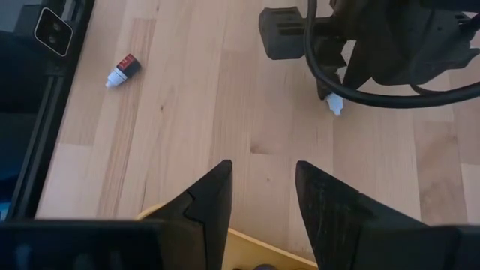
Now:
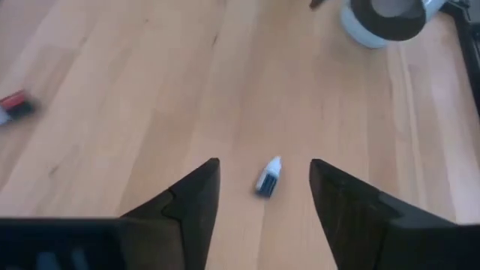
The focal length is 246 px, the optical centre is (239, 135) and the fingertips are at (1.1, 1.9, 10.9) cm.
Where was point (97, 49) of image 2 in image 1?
[168, 12]
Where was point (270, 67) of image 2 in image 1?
out of view
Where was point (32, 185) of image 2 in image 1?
[152, 119]
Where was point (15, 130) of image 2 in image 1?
[131, 86]
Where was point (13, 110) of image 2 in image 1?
[126, 71]
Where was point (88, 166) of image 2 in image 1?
[183, 100]
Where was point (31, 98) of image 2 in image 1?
[134, 60]
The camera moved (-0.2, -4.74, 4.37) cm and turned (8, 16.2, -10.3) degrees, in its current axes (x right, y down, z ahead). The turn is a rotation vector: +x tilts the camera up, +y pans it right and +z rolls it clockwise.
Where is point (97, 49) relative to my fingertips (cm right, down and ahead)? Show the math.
Same point in image 1: (168, 12)
Lens distortion: small
Without the rotation = (168, 12) rotated by (-8, -16.2, 10.3) degrees = (115, 24)
Parallax in y = 24 − 49 = -25 px
Pixels from centre = 24 − 135 = -111 px
Depth = (focal length × move down − pixels from centre × move ahead) ÷ parallax = (246 × (-4.74) − (-111) × 4.37) ÷ (-25) = (-1166.04 − (-485.07)) ÷ (-25) = -680.97 ÷ (-25) = 27.2 cm
Right of the camera ≈ -15.9 cm
Down from the camera ≈ -9.6 cm
From the fingertips = (right, down, depth) − fingertips = (-15.9, -9.6, 27.2) − (1.1, 1.9, 10.9) = (-17.0, -11.5, 16.3) cm
If I closed now, would that point be between the fingertips? no
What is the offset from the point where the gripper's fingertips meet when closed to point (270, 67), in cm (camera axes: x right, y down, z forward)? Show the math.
Same point in image 1: out of view, so can't triangulate
Depth by eye ≈ 33.2 cm
Right of the camera = (x − centre x) × depth ÷ focal length = (270 − 239) × 33.2 ÷ 246 = 4.2 cm
Down from the camera = (y − centre y) × depth ÷ focal length = (67 − 135) × 33.2 ÷ 246 = -9.2 cm
From the fingertips = (right, down, depth) − fingertips = (4.2, -9.2, 33.2) − (1.1, 1.9, 10.9) = (3.1, -11.1, 22.3) cm
If I closed now, would that point be between the fingertips? no
